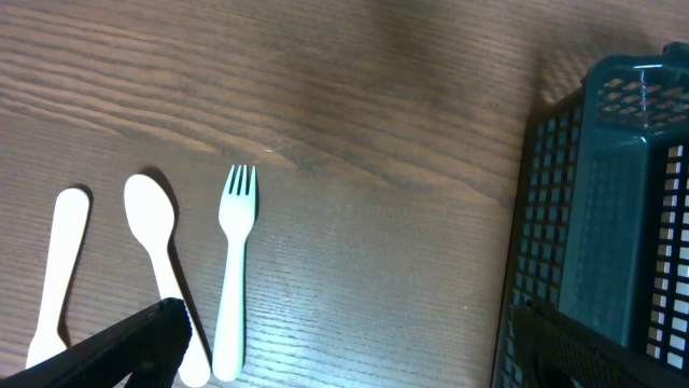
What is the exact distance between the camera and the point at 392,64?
274mm

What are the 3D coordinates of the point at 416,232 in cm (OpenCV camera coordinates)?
(5.3, 2.9, 27.2)

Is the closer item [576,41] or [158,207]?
[158,207]

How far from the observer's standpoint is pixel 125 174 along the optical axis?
0.263 metres

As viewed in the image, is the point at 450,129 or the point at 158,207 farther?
the point at 450,129

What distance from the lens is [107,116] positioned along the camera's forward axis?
0.865 feet

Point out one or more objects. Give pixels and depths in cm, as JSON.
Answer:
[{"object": "spoon", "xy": [152, 217], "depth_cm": 25.5}, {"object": "dark container", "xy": [614, 217], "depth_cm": 27.4}, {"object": "white handle", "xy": [59, 271], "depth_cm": 25.5}, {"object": "white fork", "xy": [231, 271], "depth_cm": 26.2}]

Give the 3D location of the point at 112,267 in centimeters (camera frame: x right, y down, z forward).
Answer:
(-17.6, 5.5, 26.0)

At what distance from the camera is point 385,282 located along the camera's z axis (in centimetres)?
26.9

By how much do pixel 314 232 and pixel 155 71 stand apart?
174mm

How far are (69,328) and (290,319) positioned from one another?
16.4 cm

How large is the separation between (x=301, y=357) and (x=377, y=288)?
0.077 meters

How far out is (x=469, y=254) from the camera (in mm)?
273

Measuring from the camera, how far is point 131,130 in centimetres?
26.4

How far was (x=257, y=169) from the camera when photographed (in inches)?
10.53

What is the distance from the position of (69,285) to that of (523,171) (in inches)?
13.94

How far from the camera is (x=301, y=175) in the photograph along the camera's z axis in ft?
0.882
